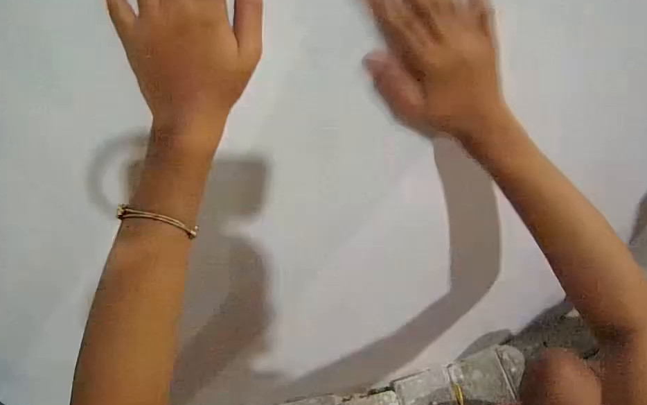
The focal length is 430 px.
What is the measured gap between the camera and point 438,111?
31.8 cm

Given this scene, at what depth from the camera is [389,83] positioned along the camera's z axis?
316 mm

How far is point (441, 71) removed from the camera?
297 mm

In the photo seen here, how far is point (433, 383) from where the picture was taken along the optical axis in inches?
29.02

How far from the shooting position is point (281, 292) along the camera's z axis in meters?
0.496

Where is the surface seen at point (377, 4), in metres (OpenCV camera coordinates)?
(0.041, -0.139, 0.278)

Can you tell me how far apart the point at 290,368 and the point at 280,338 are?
0.320 feet

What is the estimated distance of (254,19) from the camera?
0.257 m

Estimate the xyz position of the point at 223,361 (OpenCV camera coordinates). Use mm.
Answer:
(-137, 232, 571)

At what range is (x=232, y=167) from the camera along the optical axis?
358 millimetres

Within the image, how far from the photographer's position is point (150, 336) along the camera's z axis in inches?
9.33

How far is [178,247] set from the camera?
268 millimetres

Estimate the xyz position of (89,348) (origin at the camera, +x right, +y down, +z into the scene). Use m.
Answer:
(-0.143, 0.096, 0.227)
